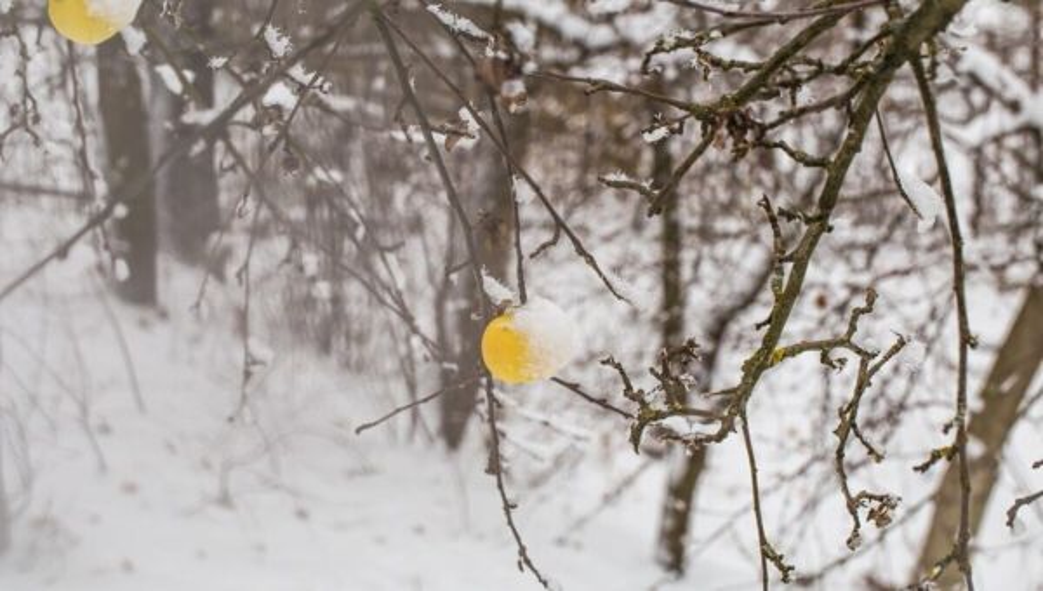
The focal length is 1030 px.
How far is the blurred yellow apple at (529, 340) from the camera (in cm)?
130.2
